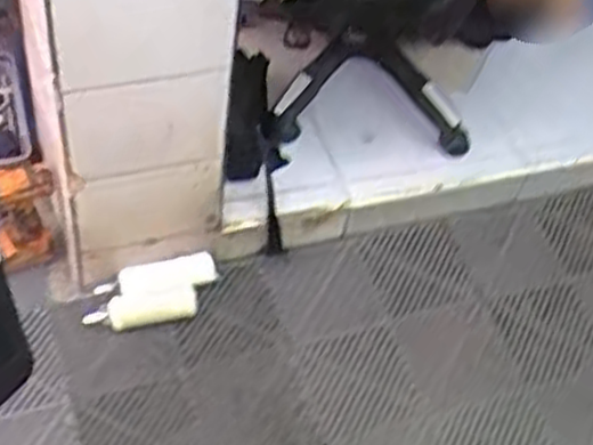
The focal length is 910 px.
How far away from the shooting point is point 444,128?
6.635ft

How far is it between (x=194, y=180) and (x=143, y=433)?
444mm

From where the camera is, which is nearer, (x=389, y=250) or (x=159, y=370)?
(x=159, y=370)

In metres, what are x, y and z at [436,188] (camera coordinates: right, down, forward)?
(0.288, -0.069, 1.875)

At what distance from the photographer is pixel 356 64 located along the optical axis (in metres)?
2.116

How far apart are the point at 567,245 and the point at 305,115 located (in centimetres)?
70.9

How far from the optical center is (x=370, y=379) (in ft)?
5.583

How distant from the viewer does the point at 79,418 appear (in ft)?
5.019

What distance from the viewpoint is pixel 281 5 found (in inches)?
71.44

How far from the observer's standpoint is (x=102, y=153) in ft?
4.711

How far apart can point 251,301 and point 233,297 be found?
0.039 metres

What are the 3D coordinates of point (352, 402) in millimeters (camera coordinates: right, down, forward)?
(105, 333, 1685)

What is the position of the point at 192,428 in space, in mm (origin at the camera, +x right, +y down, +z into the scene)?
(-183, 362, 1597)

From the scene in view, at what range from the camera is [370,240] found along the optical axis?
73.50 inches

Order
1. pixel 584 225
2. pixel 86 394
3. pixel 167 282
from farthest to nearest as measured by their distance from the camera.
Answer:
pixel 584 225
pixel 167 282
pixel 86 394

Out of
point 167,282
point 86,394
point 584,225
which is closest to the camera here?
point 86,394

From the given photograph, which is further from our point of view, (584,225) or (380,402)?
(584,225)

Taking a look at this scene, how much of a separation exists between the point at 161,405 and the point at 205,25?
2.227ft

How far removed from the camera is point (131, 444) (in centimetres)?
155.1

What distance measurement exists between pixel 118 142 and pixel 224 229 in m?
0.397

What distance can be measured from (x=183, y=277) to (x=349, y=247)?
0.355 m

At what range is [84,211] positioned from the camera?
147.7cm

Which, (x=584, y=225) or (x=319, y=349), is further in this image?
(x=584, y=225)
